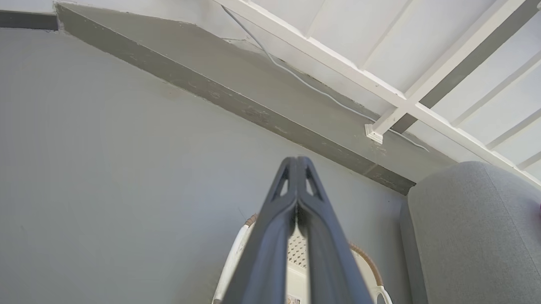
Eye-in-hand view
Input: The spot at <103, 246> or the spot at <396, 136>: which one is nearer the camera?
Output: the spot at <103, 246>
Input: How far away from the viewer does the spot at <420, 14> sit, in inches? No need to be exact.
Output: approximately 27 inches
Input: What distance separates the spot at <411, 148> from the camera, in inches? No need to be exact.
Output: approximately 38 inches
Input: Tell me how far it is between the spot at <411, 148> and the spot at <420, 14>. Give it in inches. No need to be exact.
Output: approximately 20 inches
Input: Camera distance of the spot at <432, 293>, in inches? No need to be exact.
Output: approximately 20 inches
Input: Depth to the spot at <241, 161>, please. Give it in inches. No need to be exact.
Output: approximately 26 inches
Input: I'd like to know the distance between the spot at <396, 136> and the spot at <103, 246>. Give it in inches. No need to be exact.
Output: approximately 40 inches
